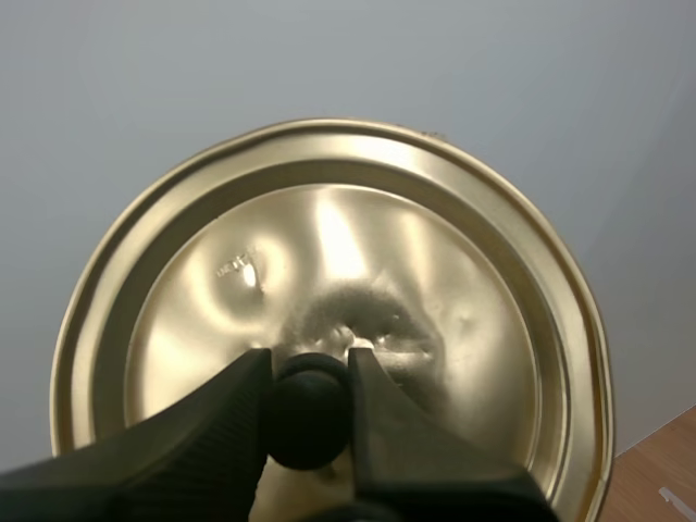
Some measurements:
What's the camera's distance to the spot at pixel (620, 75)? around 37.5 cm
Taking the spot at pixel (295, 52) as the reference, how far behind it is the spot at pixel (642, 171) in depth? around 12.4 cm
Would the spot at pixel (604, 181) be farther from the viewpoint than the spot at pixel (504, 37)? yes
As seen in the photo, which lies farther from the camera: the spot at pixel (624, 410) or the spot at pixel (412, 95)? the spot at pixel (624, 410)
